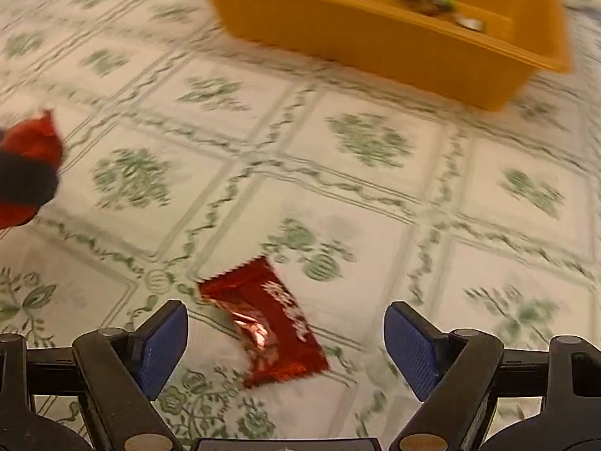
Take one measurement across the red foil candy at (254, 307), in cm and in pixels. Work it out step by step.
Real size ≈ 4.9 cm
Edge pixels: (236, 268), (289, 380)
Apparent size = √((289 − 236)² + (380 − 268)²) = 124 px
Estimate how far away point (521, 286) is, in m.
0.20
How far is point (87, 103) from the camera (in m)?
0.29
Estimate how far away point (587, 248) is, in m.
0.21
